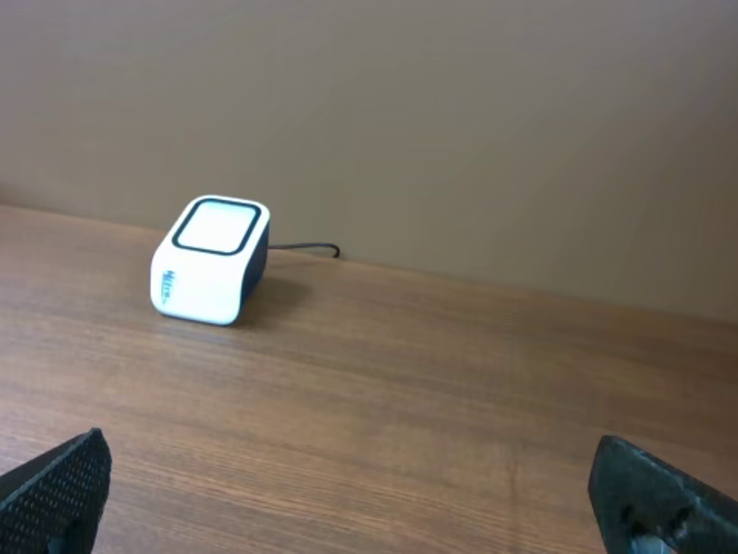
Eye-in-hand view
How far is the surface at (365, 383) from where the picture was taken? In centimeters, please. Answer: approximately 41.7 cm
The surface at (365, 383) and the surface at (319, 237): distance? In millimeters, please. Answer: approximately 268 mm
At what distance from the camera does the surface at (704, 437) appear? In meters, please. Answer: approximately 0.411 m
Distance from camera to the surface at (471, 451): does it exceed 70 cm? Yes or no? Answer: no
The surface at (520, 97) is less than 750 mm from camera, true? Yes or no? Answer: yes
